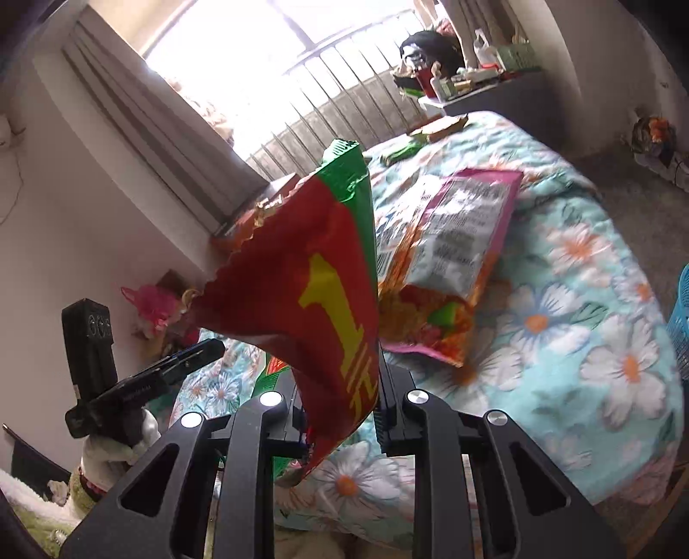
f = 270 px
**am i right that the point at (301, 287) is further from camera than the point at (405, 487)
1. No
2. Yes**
1. No

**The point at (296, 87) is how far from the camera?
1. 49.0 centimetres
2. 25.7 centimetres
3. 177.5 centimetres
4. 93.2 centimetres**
3. 177.5 centimetres

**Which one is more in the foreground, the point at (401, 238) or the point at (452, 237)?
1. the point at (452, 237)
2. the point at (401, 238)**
1. the point at (452, 237)

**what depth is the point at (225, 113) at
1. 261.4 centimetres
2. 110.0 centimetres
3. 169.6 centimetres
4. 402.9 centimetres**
3. 169.6 centimetres

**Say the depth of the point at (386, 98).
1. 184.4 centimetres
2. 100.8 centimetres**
1. 184.4 centimetres

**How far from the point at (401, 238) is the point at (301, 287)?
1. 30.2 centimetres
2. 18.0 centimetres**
2. 18.0 centimetres

